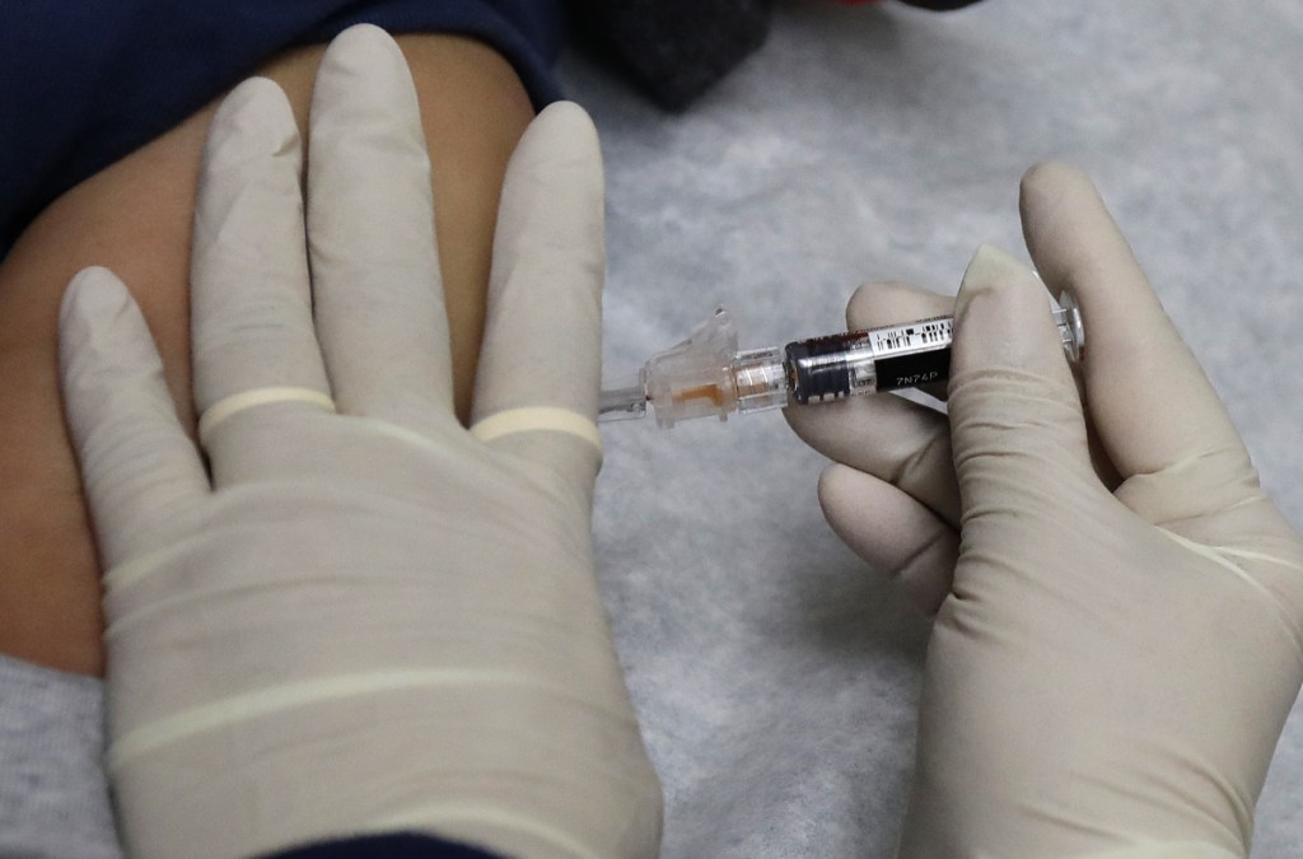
### Is the gap between the camera and the syringe barrel at (892, 358) smaller than 21 centimetres?
no

### The syringe at (795, 367) — depth, in cm? Tell me briefly.
Maybe 32.0 centimetres.

### From where this photo was taken, how far away is the clear plastic syringe hub at (711, 376), in cm? Tell me briefly.
Around 31.8 centimetres.

### depth of pixel (349, 383)
Use cm. Answer in a sentence.
It's about 29.3 centimetres away.

